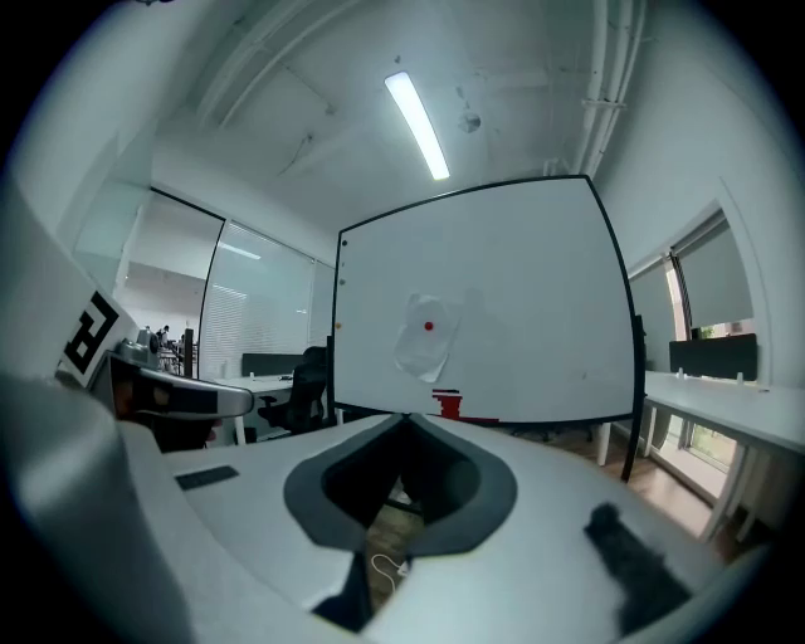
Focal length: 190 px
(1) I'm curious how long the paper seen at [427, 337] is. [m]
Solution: 0.303 m
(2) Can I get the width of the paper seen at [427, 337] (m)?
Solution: 0.198 m
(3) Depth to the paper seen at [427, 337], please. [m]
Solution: 0.675 m
